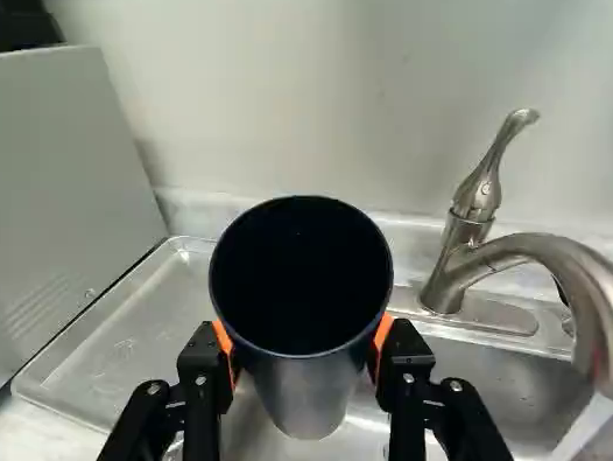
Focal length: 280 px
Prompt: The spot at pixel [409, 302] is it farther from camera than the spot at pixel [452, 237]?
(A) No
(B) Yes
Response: B

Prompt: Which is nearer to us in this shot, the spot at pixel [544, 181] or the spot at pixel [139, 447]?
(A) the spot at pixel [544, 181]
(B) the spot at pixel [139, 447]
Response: B

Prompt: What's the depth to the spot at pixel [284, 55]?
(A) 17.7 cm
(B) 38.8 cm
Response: B

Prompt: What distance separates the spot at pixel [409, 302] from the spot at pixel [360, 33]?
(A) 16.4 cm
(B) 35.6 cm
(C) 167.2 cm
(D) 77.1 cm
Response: B

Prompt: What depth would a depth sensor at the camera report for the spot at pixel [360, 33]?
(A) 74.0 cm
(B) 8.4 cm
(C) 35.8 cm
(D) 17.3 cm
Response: C

